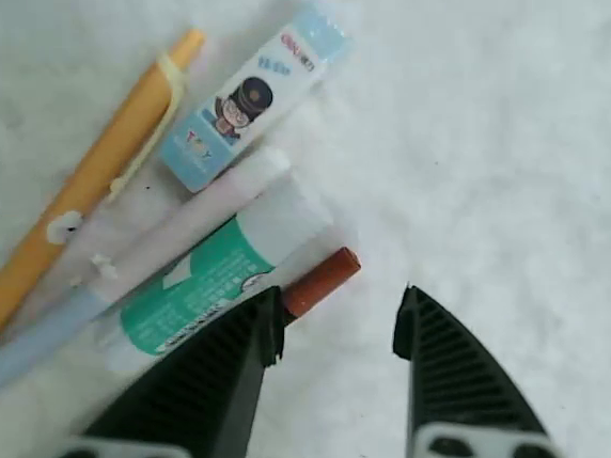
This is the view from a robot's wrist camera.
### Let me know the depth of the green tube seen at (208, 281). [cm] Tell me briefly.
Looks like 15.3 cm.

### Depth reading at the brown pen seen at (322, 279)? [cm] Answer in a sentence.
Its depth is about 15.8 cm.

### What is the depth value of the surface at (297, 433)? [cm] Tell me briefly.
Close to 18.2 cm.

